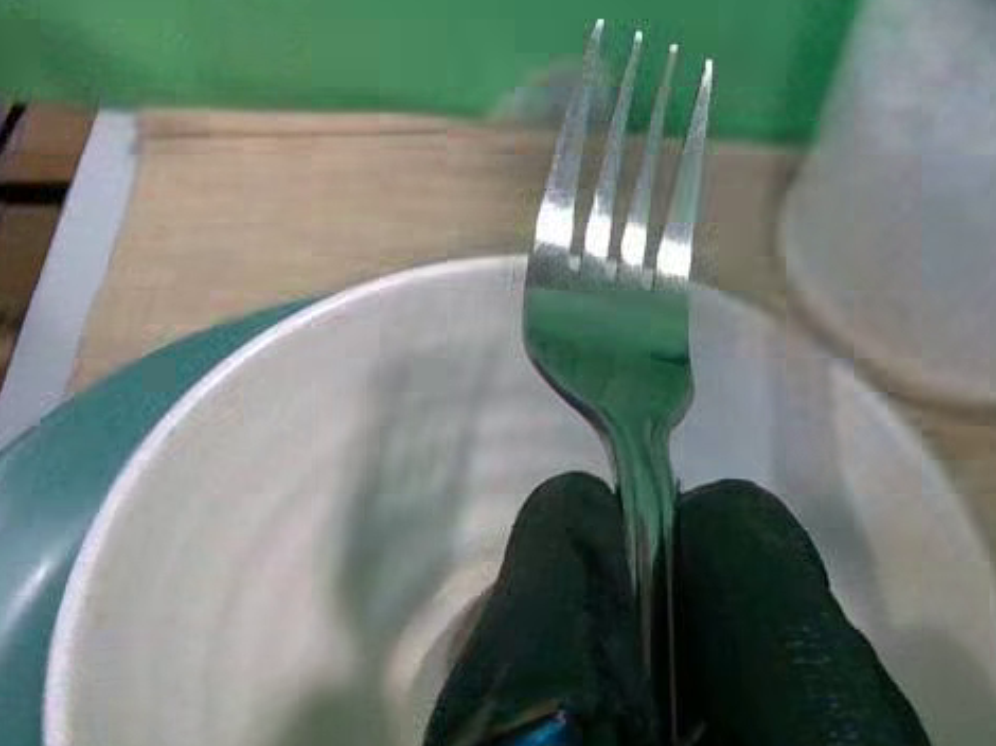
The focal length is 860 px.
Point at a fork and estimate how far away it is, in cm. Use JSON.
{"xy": [605, 323], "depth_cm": 11.7}
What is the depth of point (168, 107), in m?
0.284
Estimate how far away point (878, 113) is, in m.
0.192
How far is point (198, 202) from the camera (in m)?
0.271
